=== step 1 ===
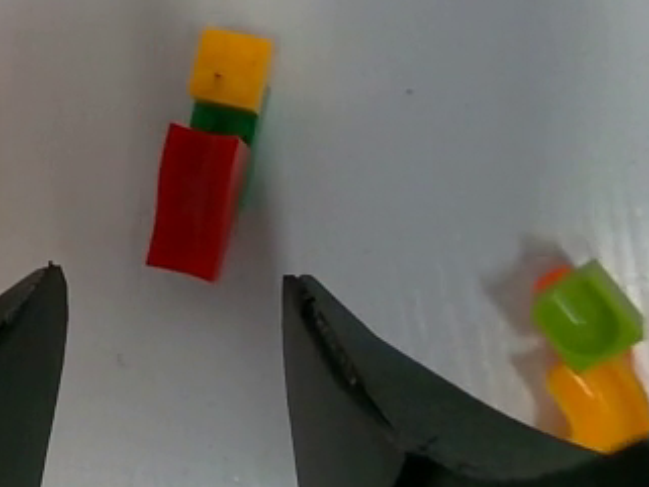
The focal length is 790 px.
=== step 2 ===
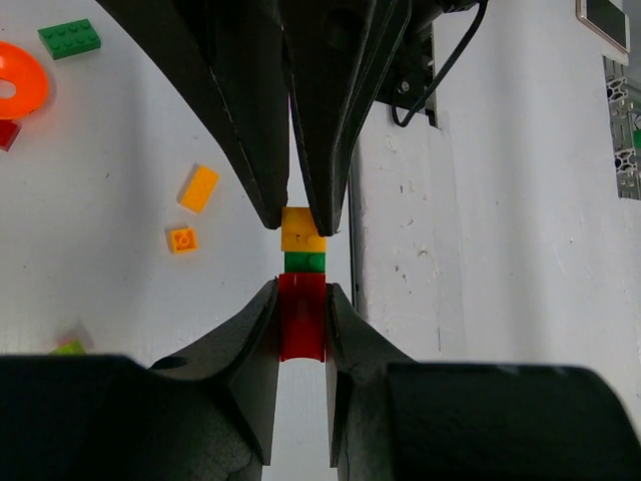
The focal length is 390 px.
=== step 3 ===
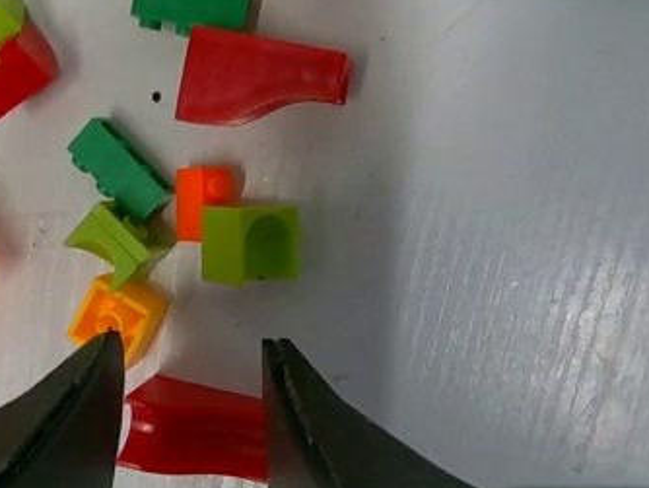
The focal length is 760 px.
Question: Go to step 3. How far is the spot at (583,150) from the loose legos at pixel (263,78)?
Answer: Approximately 2.6 inches

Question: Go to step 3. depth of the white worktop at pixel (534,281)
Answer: Approximately 6.4 inches

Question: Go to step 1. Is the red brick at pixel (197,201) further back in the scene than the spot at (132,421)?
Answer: Nope

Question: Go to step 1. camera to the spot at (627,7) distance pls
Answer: Approximately 7.4 inches

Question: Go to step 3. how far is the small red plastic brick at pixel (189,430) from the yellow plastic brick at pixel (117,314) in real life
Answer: Approximately 1.2 inches

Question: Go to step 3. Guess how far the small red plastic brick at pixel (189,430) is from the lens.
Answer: Approximately 6.3 inches

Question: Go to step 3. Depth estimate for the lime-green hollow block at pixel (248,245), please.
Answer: Approximately 6.1 inches

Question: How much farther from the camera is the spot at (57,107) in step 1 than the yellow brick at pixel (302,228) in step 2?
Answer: 2.2 inches

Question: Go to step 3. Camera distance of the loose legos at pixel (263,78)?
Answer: Approximately 5.9 inches

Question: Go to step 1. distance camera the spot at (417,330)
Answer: Approximately 7.6 inches

